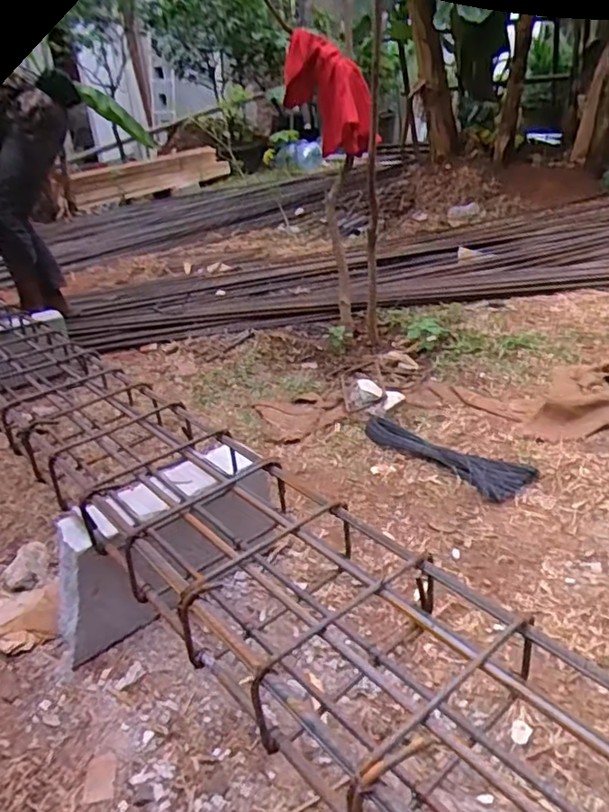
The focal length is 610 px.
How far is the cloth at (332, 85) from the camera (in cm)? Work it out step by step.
Edge pixels: (324, 36), (324, 158)
Physical span ≈ 33.5 cm
Span in pixels = 158 − 36 = 122 px
Distance = focal length × physical span ÷ span in pixels = 610 × 33.5 ÷ 122 = 167.5 cm
